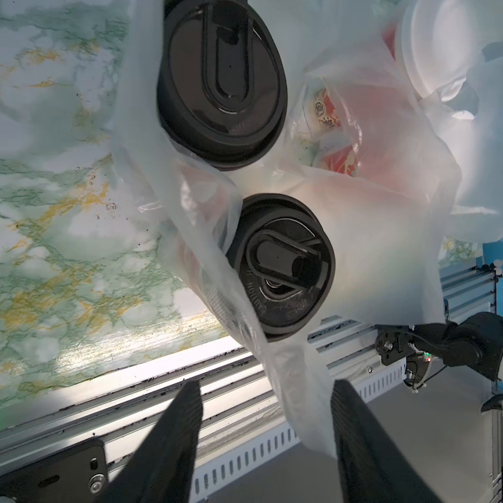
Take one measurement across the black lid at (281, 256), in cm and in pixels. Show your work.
Actual size: about 8.2 cm
Edges: (252, 196), (311, 317)
Apparent size = sqrt((311 - 252)^2 + (317 - 196)^2) = 135 px
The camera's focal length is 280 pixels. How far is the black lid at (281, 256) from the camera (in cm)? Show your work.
Depth = focal length * actual size / apparent size = 280 * 8.2 / 135 = 17.0 cm
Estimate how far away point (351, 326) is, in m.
0.461
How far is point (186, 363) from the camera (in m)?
0.329
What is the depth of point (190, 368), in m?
0.333
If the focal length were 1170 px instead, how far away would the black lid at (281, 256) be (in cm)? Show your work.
Depth = focal length * actual size / apparent size = 1170 * 8.2 / 135 = 71.1 cm
